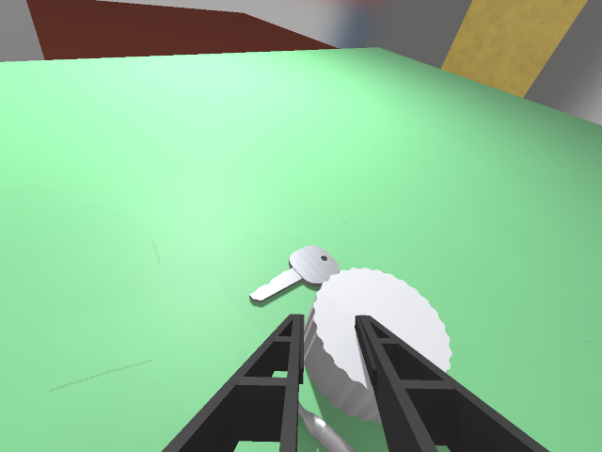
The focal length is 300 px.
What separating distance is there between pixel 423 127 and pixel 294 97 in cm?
17.9

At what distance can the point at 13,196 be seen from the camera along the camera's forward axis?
0.166 m

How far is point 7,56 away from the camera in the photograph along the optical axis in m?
1.237

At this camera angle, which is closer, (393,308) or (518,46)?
(393,308)

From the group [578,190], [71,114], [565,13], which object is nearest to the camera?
[71,114]

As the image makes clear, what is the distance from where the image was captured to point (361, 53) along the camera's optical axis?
752 millimetres

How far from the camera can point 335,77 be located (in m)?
0.512

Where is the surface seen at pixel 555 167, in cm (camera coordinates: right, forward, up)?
(33.6, 39.6, 7.8)

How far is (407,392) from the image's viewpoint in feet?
0.234

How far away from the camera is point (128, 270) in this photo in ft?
0.479

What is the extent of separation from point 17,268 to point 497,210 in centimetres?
33.5

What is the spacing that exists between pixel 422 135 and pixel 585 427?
1.066 ft

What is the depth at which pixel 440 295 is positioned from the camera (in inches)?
6.96

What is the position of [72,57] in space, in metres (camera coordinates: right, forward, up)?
(-1.541, 2.025, 1.134)

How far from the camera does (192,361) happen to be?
0.121 meters

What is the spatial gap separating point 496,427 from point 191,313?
0.383ft

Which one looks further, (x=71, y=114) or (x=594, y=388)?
(x=71, y=114)
